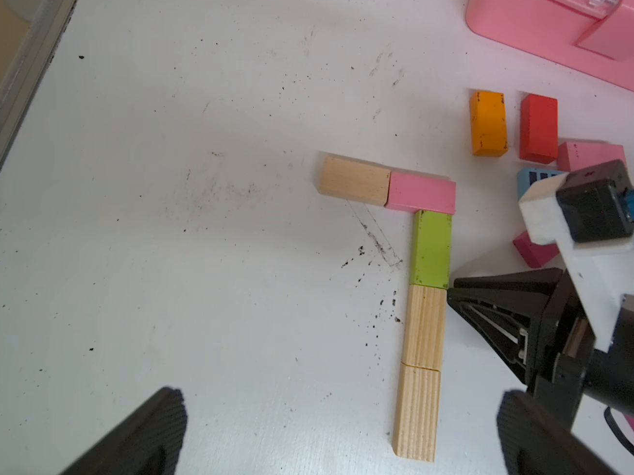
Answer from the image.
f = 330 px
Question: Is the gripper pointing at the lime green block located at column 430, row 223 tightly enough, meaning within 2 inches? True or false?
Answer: False.

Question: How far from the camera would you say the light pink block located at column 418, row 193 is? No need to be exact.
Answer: 11 inches.

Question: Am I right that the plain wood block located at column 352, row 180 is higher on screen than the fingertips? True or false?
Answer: True.

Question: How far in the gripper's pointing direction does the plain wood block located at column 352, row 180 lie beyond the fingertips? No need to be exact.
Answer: 8 inches.

